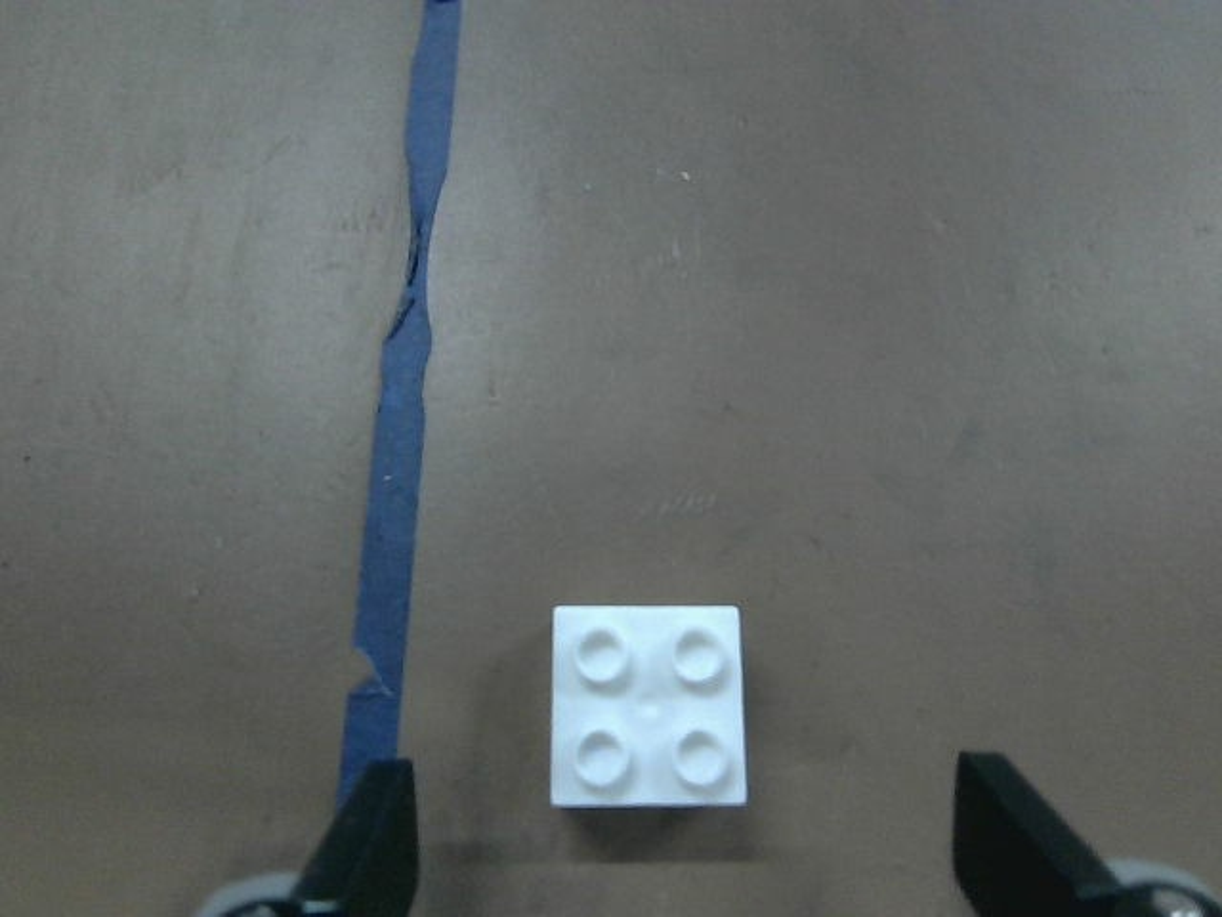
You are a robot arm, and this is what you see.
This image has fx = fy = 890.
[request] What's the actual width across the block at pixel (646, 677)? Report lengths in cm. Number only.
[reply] 3.1
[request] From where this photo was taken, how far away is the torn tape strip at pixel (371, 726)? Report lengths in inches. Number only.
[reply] 6.4
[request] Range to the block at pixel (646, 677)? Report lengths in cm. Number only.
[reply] 14.7
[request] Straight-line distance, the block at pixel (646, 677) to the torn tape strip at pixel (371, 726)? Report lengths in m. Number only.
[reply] 0.054
